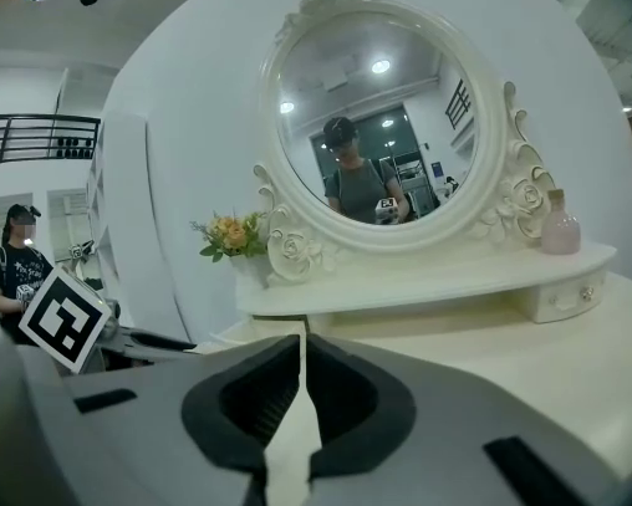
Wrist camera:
Hey, which is nearer the camera, the spot at 290,271 or the spot at 163,255? -> spot at 290,271
Please report the distance between the lens and the spot at 391,190. In inches, please. Number only. -> 14.4
In this photo, does the spot at 301,122 lie less than 10 in from the point the shot was taken from? True or false? -> false
Q: distance between the spot at 235,96 and the spot at 301,122 (inches)? Number only. -> 11.2
The spot at 299,106 to the spot at 378,254, how far (inches)? Number only. -> 15.9
Farther one, the spot at 235,96 or the spot at 299,106? -> spot at 235,96
The spot at 391,190 and the spot at 290,271: distance (inches)? Number only. -> 11.7
